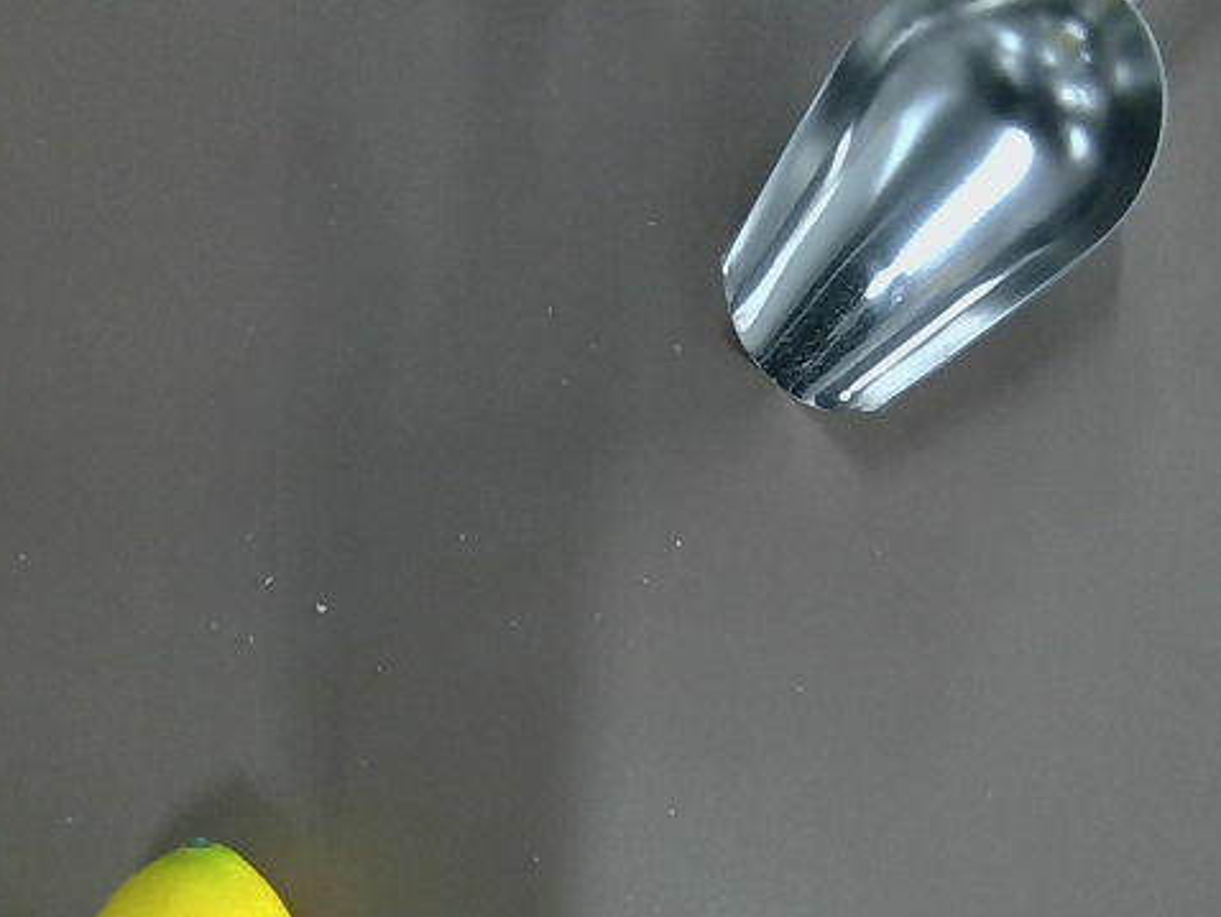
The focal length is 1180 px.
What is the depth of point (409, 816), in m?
0.38
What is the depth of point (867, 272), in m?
0.36
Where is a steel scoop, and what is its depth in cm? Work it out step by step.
Location: (977, 144)
Edge pixels: (858, 37), (1079, 257)
Apparent size = √((1079 − 858)² + (257 − 37)²) = 312 px
Actual size ≈ 9.4 cm
Depth = focal length × actual size / apparent size = 1180 × 9.4 / 312 = 35.6 cm
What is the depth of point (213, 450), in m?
0.39
